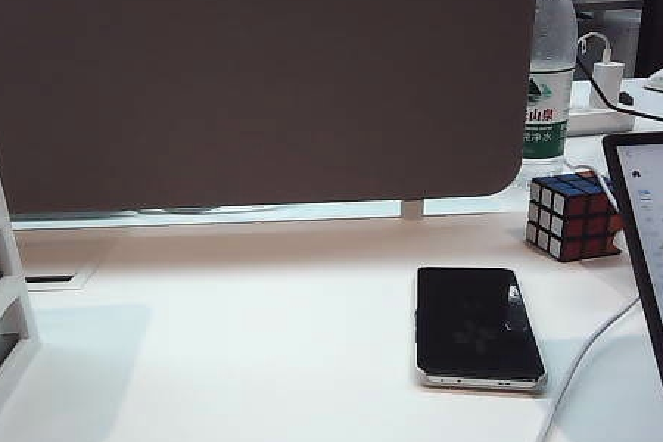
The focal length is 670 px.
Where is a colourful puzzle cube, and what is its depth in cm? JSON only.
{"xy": [576, 214], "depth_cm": 54.8}
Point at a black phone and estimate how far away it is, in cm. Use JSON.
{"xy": [476, 326], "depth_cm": 46.1}
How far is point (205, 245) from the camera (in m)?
0.656
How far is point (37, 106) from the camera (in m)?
0.640
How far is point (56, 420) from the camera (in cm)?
41.1
